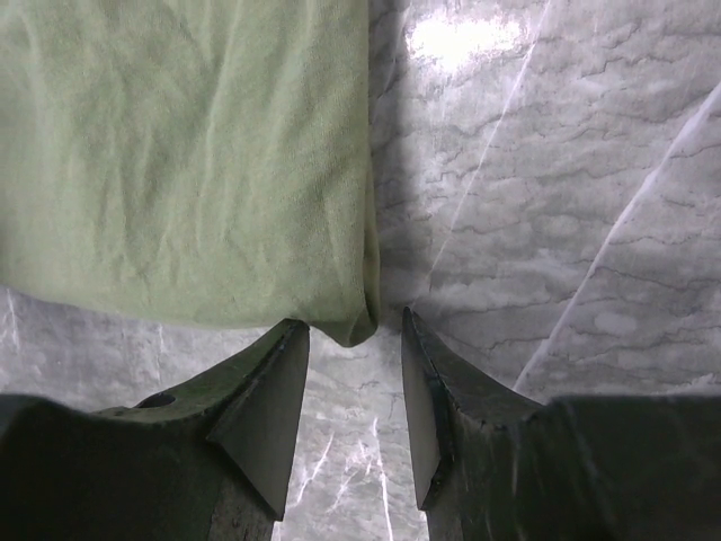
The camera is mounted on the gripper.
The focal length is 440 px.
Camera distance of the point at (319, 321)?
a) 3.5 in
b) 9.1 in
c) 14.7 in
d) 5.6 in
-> d
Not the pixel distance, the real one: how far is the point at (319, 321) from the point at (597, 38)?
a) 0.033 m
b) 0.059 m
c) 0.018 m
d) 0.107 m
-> d
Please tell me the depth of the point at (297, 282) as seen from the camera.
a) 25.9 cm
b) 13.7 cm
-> b
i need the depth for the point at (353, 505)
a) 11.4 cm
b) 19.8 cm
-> b
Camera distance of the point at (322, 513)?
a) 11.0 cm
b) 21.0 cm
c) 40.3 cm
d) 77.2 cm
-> b
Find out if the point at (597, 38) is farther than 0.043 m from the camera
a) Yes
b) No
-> a
